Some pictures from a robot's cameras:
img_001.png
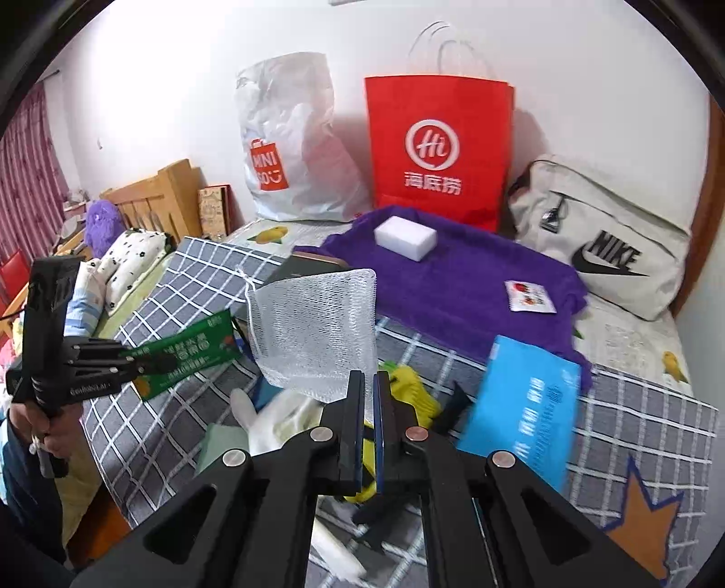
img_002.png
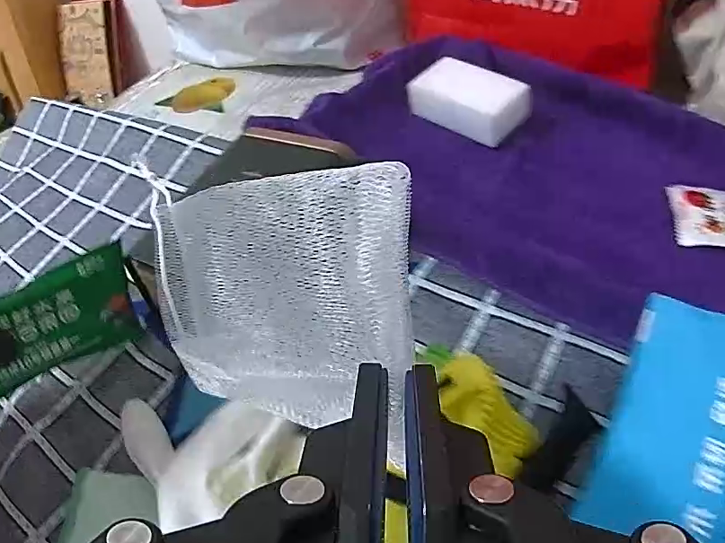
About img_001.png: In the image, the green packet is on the left.
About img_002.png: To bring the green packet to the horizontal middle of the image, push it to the right.
